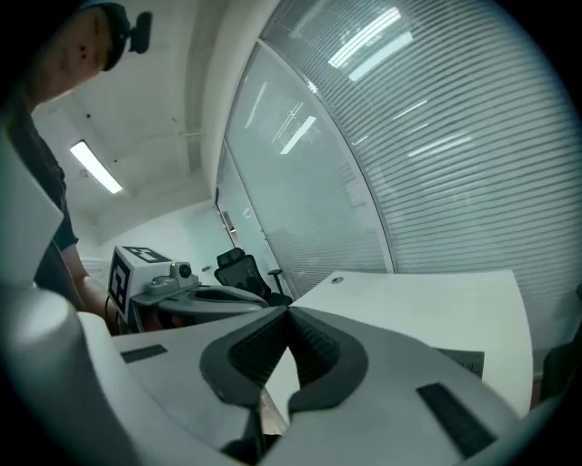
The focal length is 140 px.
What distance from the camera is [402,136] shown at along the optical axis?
1.015ft

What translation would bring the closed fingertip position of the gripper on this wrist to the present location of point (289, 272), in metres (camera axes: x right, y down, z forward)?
(-0.011, 0.306, 1.126)

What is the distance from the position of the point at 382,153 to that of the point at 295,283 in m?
1.157

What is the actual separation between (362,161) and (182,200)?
3.167 m

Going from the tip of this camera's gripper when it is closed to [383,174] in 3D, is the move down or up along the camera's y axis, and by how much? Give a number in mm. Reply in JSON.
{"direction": "up", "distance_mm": 263}

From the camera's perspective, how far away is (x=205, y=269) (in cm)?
232.2

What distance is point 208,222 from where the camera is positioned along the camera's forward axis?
2511mm

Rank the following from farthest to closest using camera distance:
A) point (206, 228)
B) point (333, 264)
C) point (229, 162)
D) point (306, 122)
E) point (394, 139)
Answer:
point (206, 228) → point (229, 162) → point (333, 264) → point (306, 122) → point (394, 139)

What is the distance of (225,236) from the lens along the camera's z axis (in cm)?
262.0

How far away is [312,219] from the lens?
2.544ft

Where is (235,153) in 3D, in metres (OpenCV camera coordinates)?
(-0.563, -0.799, 1.203)

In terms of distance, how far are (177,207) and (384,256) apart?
128.87 inches

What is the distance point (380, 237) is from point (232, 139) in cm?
149.6

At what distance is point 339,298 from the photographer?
1.646 feet

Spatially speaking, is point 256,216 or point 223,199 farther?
point 223,199

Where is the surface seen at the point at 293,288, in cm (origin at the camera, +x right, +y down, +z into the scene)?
(1.7, 53.5, 129.4)

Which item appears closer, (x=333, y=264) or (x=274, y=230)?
(x=333, y=264)

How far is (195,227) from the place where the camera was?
2378mm

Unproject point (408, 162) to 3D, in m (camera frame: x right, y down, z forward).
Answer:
(0.373, -0.226, 0.330)

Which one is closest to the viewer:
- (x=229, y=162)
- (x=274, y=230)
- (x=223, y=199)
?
(x=274, y=230)

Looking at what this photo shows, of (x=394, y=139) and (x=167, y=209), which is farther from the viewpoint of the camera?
(x=167, y=209)

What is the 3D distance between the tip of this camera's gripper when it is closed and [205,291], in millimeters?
109

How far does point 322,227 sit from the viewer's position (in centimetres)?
73.8

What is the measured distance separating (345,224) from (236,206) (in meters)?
1.417

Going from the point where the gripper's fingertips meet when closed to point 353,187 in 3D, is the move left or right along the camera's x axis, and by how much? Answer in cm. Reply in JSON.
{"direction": "right", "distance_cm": 26.1}

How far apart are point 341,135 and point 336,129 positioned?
0.034m

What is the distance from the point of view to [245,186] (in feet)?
4.216
